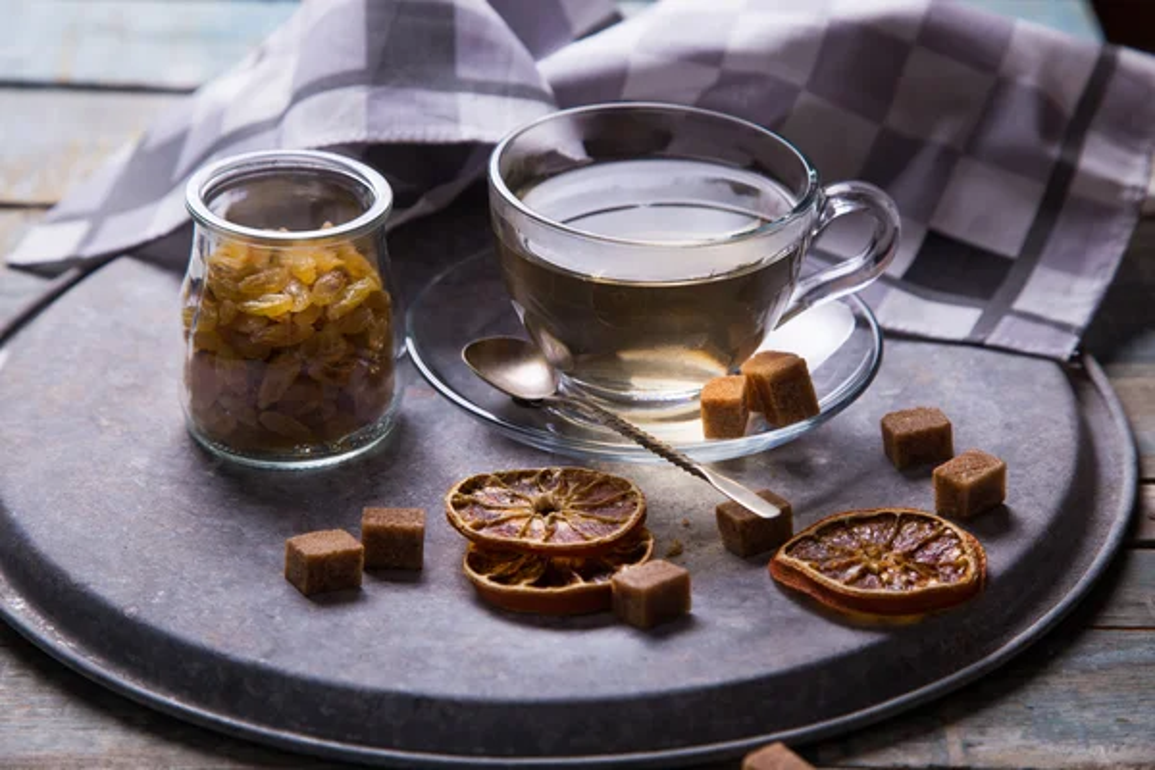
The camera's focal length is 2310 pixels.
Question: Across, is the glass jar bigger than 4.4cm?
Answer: Yep.

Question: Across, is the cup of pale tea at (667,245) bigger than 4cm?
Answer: Yep.

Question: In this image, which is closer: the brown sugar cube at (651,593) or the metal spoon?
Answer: The brown sugar cube.

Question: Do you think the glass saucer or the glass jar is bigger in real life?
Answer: The glass saucer.

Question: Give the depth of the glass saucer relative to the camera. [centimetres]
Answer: 66.4cm.

